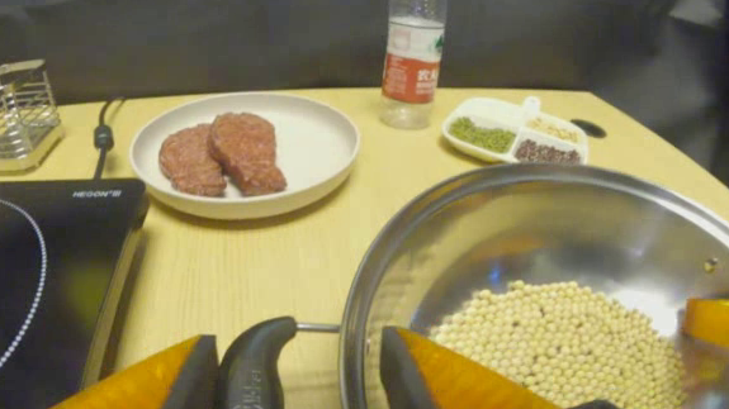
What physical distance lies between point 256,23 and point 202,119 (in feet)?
0.600

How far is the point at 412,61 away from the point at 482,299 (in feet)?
0.938

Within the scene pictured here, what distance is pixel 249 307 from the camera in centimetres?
24.0

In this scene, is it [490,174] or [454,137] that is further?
[454,137]

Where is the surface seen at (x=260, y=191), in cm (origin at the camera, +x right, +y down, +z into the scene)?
(-8.3, -1.1, 31.6)

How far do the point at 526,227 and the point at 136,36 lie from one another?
1.702ft

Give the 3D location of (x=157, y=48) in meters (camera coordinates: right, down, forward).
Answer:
(-0.272, -0.236, 0.452)

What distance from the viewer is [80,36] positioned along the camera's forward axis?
0.401 metres

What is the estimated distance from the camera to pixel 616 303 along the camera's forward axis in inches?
9.28

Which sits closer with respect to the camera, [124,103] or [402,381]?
[402,381]

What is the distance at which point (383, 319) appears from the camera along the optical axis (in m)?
0.190

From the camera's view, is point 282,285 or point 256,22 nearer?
point 282,285

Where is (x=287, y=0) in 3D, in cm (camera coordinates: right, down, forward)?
(-9.2, -30.1, 45.8)

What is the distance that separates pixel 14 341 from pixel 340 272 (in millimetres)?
206

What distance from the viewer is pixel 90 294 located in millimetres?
163

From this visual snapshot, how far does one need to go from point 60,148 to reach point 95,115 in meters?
0.101

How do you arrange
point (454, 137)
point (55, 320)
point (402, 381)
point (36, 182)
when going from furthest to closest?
point (454, 137) > point (36, 182) > point (55, 320) > point (402, 381)

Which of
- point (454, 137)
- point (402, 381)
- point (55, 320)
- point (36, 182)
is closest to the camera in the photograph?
point (402, 381)

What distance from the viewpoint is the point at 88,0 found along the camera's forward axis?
37.3 centimetres

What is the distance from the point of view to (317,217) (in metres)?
0.321

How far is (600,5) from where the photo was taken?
1.750 ft

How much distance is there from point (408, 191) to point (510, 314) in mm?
167

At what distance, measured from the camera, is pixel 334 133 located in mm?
417
